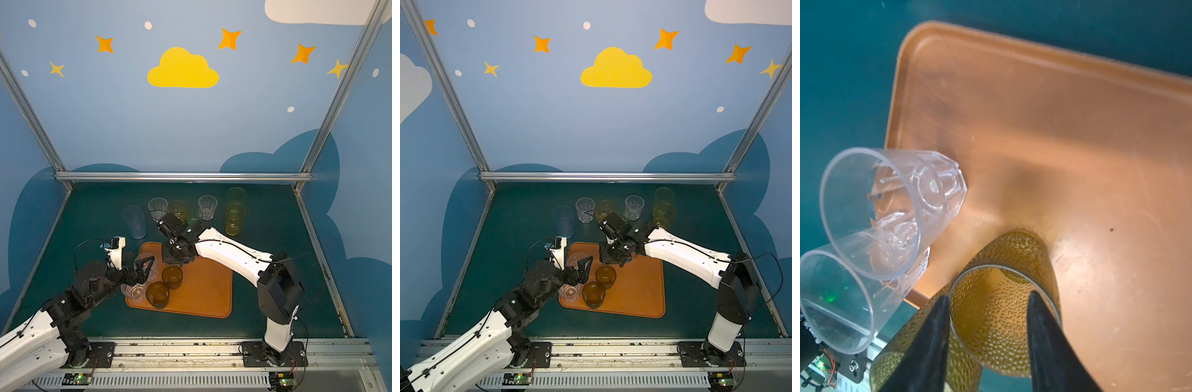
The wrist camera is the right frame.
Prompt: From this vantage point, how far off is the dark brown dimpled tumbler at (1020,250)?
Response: approximately 16 cm

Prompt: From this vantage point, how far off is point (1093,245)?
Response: approximately 20 cm

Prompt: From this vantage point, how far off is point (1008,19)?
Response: approximately 17 cm

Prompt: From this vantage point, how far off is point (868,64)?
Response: approximately 21 cm

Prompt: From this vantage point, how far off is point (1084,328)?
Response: approximately 22 cm

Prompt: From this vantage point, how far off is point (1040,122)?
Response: approximately 18 cm

